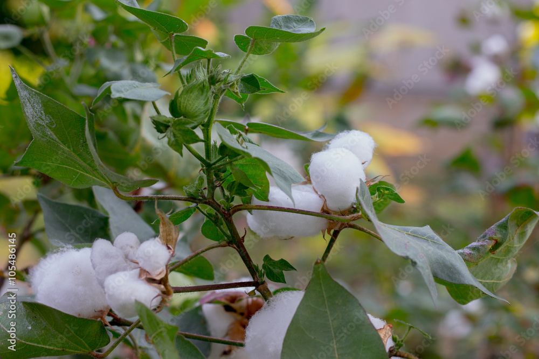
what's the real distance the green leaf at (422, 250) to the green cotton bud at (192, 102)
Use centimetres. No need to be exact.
17 cm or so.
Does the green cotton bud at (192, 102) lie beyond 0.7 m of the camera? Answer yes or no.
no
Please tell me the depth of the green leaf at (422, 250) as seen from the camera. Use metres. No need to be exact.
It's about 0.39 m away.
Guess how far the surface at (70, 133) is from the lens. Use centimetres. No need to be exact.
About 40 cm from the camera.
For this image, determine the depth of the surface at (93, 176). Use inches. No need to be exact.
Roughly 16 in.
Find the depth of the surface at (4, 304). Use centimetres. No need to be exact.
That's 42 cm.
